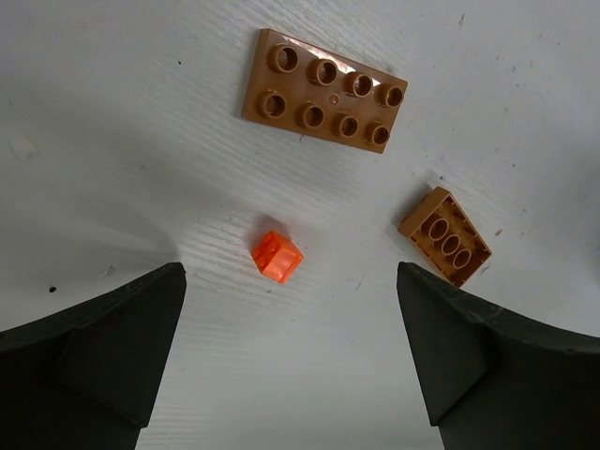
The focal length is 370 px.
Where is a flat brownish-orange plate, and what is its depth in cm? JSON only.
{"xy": [324, 90], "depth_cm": 13.8}
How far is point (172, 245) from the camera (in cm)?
15.1
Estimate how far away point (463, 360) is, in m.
0.090
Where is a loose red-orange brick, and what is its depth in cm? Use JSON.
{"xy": [277, 256], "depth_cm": 15.6}
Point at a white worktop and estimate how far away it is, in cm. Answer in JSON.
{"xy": [113, 123], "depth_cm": 12.4}
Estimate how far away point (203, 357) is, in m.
0.183
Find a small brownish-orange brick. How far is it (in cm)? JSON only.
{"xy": [445, 235], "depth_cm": 19.9}
